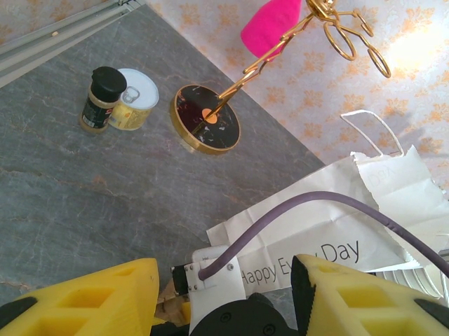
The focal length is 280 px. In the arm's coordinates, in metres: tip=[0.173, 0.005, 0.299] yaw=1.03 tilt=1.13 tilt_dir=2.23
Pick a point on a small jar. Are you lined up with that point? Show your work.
Small jar: at (108, 85)
Where the gripper would land if lowered vertically: (64, 317)
Gap right in the image ≈ -0.034 m (as if seen from straight overhead; perspective puts the point's pixel right of the landing spot)
Gap up in the image ≈ 0.245 m
Image right, in the arm's axes = (cos(yaw), sin(yaw)) = (cos(1.03), sin(1.03)) = (0.515, 0.857)
Image up, in the arm's axes = (-sin(yaw), cos(yaw)) = (-0.857, 0.515)
Move = gap right × image right + gap up × image up = -0.034 × (0.515, 0.857) + 0.245 × (-0.857, 0.515) = (-0.227, 0.097) m
Target = tip + move = (0.173, 0.005) + (-0.227, 0.097) = (-0.054, 0.102) m
Length of the move = √((-0.227)² + 0.097²) = 0.247 m
Lined up (within 0.02 m)? 0.247 ≥ 0.02, so no
